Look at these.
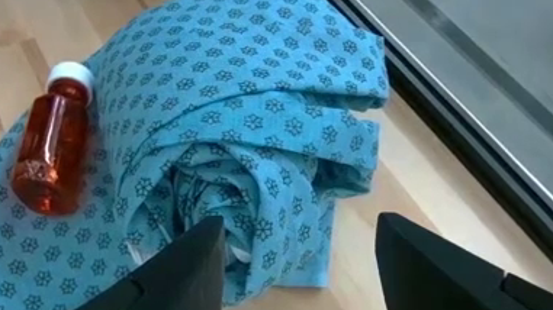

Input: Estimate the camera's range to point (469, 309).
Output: 6.8 cm
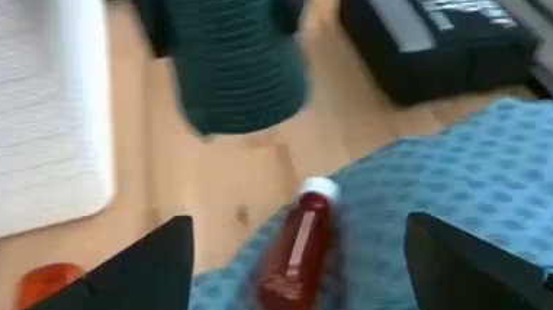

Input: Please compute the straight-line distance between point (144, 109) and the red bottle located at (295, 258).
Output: 23.7 cm
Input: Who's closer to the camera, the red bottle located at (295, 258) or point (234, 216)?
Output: the red bottle located at (295, 258)
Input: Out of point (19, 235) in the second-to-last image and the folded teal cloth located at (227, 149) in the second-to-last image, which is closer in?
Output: the folded teal cloth located at (227, 149) in the second-to-last image
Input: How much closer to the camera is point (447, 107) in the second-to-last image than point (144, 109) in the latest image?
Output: 8.9 cm
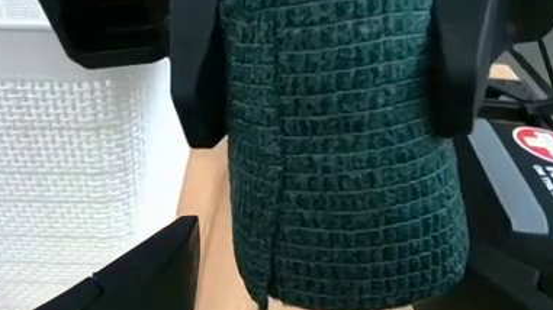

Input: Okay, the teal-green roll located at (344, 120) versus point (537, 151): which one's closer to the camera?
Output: the teal-green roll located at (344, 120)
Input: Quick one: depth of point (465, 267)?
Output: 8.4 cm
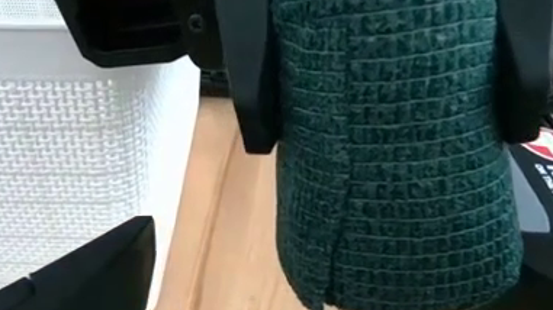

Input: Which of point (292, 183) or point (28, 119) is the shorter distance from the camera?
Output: point (292, 183)
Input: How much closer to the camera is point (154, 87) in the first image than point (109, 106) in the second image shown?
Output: 18.8 cm
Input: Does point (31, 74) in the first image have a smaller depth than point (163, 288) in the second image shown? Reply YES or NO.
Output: NO
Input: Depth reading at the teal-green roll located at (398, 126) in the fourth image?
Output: 7.5 cm
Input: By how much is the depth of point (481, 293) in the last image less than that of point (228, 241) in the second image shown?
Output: 25.5 cm
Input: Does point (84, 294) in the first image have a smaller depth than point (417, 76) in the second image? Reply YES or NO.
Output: YES
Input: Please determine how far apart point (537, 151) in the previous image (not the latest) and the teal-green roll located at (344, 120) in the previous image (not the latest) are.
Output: 40.4 cm
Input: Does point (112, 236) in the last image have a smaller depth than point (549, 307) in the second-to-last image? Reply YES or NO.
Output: NO
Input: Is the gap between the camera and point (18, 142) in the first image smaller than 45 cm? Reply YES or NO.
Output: YES
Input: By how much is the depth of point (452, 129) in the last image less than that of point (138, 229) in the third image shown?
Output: 19.6 cm
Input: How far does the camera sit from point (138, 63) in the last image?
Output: 16.1 cm
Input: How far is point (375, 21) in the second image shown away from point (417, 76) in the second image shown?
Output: 7.3 cm
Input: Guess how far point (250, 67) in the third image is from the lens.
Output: 7.8 cm
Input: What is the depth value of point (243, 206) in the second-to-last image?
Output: 8.6 cm
